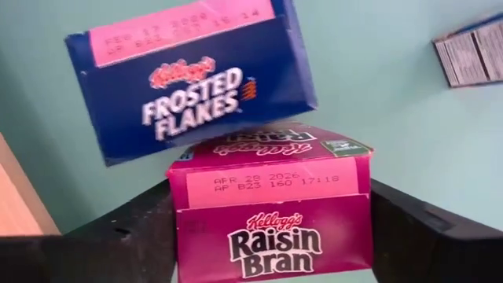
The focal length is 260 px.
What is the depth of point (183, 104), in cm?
8.3
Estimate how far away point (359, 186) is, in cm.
8.2
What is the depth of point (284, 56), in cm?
8.2
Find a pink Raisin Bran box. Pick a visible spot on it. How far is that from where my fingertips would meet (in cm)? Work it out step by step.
Where the fingertips would meet: at (275, 185), depth ~ 10.9 cm
Pink Raisin Bran box: at (274, 208), depth ~ 8.0 cm
Forward = object depth - fingertip depth = 8.0 - 10.9 = -2.9 cm
Right of the fingertips ~ -0.3 cm
Down from the fingertips ~ 0.2 cm
Distance = sqrt(forward**2 + right**2 + down**2) = sqrt((-2.9)**2 + (-0.3)**2 + 0.2**2) = 2.9 cm
